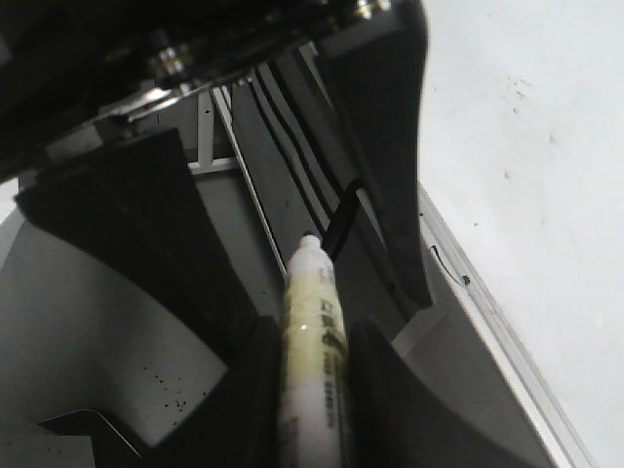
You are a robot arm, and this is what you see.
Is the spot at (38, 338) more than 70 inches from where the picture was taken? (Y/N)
N

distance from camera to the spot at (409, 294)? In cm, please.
12.2 centimeters

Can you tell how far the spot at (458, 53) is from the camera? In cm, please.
34.6 centimeters

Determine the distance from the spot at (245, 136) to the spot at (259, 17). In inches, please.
28.9 inches

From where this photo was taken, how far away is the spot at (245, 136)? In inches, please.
32.0 inches

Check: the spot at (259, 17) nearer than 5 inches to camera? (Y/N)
Y

